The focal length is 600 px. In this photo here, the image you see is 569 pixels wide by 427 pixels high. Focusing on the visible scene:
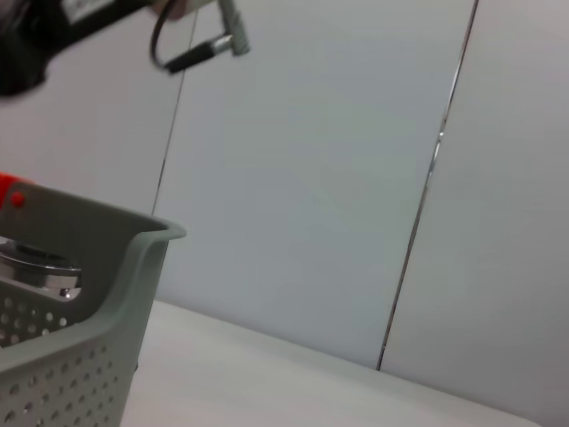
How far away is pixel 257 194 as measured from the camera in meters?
0.898

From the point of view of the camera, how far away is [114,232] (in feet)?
1.150

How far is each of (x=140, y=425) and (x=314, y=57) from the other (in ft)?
1.857

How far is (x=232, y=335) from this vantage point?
0.834 meters

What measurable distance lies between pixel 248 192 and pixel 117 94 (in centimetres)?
22.9

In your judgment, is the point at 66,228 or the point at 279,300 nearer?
the point at 66,228

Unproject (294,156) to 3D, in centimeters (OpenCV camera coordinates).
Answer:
(1.5, -8.3, 88.3)

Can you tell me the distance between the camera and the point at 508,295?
81.1 cm

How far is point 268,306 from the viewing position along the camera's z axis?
895 millimetres

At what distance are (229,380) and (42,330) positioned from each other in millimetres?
333

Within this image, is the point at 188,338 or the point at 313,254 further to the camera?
the point at 313,254

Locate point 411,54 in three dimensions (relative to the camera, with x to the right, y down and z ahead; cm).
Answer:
(17.4, -21.9, 84.1)

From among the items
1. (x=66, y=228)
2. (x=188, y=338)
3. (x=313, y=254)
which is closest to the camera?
(x=66, y=228)

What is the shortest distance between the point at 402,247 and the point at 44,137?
48.1cm

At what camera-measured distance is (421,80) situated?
838 millimetres

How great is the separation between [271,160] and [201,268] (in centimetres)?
19.6

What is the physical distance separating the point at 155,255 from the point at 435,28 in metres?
0.664

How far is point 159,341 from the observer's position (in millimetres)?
739

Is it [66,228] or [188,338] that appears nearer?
[66,228]

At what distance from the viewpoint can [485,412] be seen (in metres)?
0.780

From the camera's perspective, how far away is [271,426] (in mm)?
578

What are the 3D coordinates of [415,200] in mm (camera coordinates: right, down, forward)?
(181, -18, 841)

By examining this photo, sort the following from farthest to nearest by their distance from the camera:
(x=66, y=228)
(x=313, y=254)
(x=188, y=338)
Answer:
(x=313, y=254) > (x=188, y=338) > (x=66, y=228)
